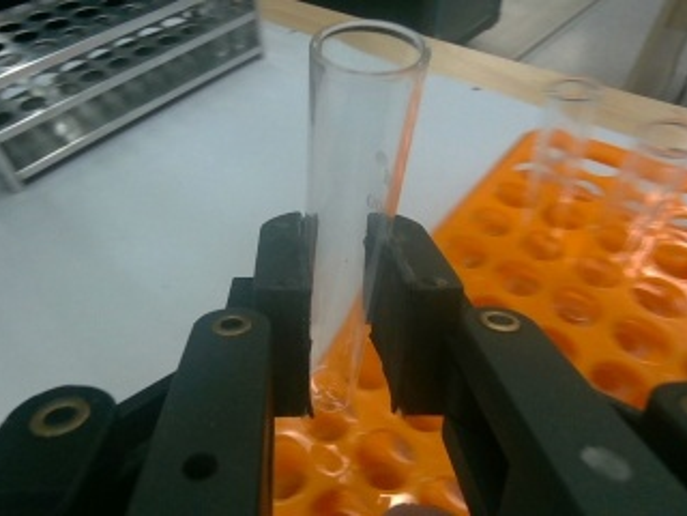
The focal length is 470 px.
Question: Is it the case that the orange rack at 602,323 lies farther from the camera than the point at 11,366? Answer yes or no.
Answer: No.

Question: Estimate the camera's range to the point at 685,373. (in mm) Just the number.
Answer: 163

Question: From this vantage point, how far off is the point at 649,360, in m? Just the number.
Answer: 0.167

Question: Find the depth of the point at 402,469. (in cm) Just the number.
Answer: 14.1

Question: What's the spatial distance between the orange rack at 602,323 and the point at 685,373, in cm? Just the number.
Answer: 2.8

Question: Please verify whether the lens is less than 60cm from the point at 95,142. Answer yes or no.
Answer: Yes.

